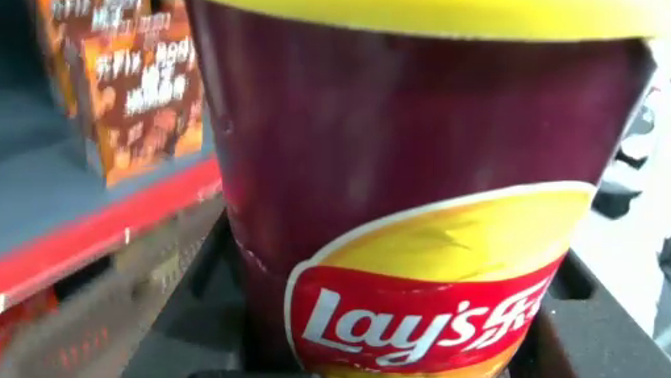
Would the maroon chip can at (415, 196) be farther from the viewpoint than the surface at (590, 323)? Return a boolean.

false

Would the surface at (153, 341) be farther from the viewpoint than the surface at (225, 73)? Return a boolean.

true

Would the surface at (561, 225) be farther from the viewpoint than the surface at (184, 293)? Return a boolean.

false

